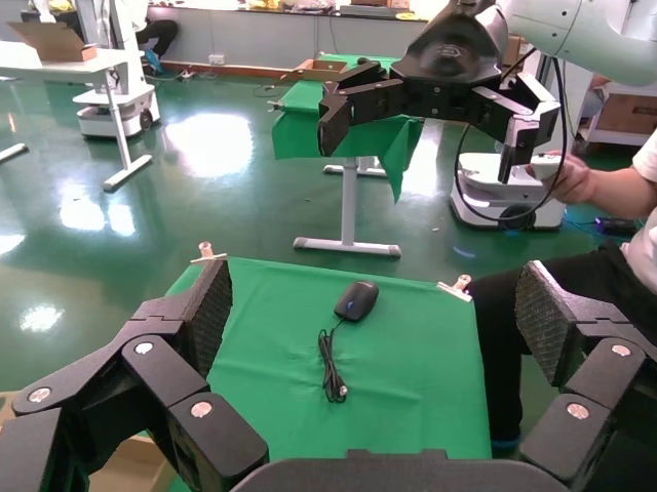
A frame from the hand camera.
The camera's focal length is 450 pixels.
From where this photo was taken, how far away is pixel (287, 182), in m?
Its depth is about 2.966 m.
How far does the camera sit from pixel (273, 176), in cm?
Looks like 303.9 cm.
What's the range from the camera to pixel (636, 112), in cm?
Estimated at 317.0 cm.
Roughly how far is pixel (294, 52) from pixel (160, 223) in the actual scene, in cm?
It's about 334.4 cm.
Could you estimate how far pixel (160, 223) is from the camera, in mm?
About 2490 mm from the camera.
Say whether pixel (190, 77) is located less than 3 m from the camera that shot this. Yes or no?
no
